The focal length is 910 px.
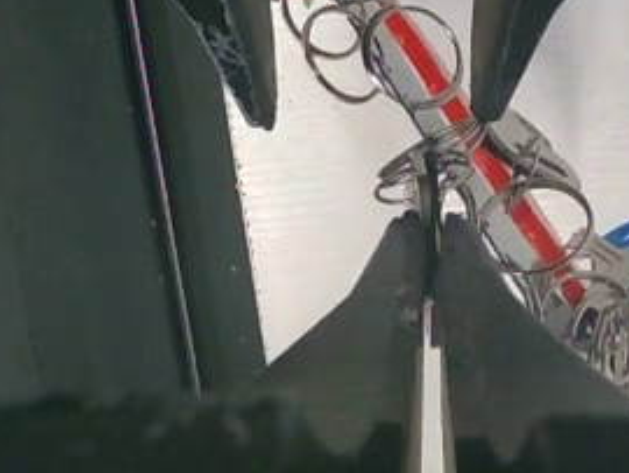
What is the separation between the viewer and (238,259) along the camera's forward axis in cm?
39.8

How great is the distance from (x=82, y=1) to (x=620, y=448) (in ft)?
1.213

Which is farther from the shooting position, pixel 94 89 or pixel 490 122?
pixel 94 89

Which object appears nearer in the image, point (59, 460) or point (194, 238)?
point (59, 460)

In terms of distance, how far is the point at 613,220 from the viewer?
1.192 ft

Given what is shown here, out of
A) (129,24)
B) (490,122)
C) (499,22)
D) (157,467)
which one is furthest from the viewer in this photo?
(129,24)

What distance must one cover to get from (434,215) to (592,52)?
0.750ft

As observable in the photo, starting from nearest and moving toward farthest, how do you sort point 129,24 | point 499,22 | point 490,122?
point 499,22 < point 490,122 < point 129,24

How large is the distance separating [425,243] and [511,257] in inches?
2.06

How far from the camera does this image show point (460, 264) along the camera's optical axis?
12.0cm

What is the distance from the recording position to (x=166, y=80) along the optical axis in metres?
0.381

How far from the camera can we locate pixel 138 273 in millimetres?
402

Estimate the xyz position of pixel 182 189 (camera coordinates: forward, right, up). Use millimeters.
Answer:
(393, -54, 20)

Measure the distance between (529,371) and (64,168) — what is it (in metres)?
0.334

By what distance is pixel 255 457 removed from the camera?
1.35 inches

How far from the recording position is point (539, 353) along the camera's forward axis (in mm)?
90

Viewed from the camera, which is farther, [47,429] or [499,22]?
[499,22]

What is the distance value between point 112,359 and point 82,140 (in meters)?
0.096

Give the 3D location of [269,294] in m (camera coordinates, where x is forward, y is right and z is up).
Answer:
(0.399, -0.018, -0.024)

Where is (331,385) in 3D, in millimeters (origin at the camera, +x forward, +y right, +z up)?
(84, 2, -13)

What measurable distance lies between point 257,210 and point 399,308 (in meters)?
0.286

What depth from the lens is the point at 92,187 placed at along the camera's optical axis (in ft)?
1.291

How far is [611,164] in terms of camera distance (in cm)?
35.8
